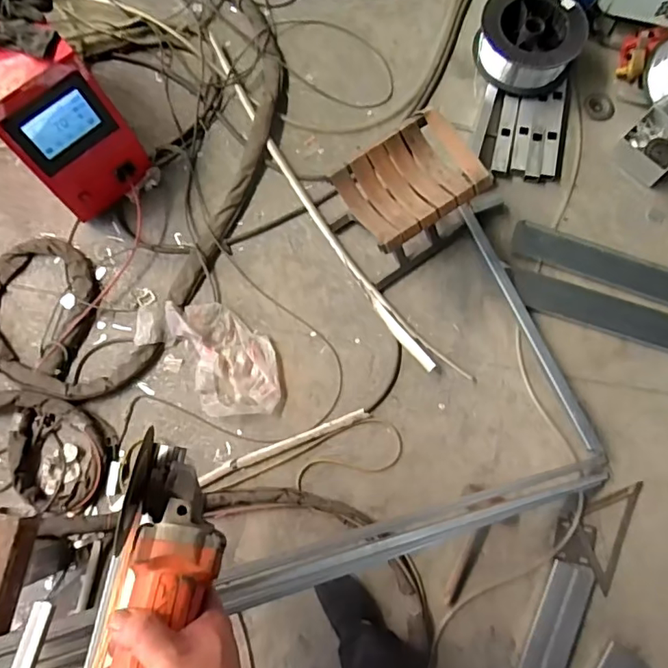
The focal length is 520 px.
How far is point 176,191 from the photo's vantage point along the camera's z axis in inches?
58.33

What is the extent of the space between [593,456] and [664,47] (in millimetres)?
1138

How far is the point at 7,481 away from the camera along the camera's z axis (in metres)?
1.290

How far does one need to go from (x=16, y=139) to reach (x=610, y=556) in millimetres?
1698

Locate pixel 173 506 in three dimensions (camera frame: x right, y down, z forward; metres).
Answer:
(-0.133, 0.144, 0.431)

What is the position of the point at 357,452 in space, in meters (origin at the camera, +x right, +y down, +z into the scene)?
(0.060, 0.301, 1.302)

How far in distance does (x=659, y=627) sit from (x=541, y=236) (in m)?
1.001

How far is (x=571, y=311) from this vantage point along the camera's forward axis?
1.446 m

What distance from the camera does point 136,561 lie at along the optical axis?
1.340 ft

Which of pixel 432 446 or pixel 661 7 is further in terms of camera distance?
pixel 661 7

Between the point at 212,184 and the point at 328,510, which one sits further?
the point at 212,184

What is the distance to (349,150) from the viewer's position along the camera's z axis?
1.492m

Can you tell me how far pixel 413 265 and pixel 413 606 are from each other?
0.845 meters

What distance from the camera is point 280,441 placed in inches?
51.78

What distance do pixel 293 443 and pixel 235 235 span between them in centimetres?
58.5

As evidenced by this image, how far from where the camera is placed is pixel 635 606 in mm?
1206

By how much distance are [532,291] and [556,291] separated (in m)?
0.069

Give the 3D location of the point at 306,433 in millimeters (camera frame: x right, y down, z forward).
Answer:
(-68, 255, 1322)

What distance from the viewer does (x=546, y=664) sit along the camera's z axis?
1.158 meters

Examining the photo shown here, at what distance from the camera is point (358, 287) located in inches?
55.07

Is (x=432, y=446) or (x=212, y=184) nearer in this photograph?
(x=432, y=446)
